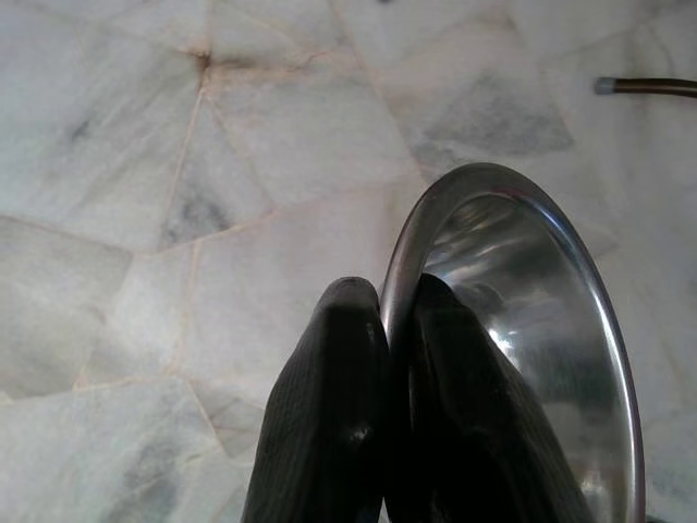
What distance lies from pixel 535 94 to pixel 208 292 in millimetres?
652

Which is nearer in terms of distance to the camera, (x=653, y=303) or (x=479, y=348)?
(x=479, y=348)

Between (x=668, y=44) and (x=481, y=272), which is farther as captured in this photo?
(x=668, y=44)

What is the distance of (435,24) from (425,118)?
181mm

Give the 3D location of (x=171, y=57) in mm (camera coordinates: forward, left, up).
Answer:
(699, 289, 325)

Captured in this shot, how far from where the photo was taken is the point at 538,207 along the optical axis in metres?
0.145

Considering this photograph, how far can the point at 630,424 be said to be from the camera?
16.0cm

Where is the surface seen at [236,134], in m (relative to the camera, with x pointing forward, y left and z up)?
(0.694, 0.183, 0.199)

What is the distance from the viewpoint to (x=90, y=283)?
0.672m

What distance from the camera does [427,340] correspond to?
0.226 ft

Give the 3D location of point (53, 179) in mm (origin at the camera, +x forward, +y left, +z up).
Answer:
(681, 464, 127)

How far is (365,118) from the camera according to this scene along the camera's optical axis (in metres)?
0.711

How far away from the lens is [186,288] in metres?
0.677

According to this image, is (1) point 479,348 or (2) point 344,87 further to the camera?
(2) point 344,87

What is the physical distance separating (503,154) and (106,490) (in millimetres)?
828

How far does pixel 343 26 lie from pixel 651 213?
2.096 ft

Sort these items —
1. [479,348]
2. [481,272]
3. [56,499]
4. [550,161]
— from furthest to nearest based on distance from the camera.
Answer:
1. [550,161]
2. [56,499]
3. [481,272]
4. [479,348]

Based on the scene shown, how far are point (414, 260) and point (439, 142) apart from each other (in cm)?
68.8

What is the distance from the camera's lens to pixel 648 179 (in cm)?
79.8

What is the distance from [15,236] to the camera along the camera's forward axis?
672 mm

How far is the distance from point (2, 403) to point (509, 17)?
1.040 meters

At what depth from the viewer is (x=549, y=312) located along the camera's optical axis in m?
0.164

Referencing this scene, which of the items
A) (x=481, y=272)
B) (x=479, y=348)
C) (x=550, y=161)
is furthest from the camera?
(x=550, y=161)
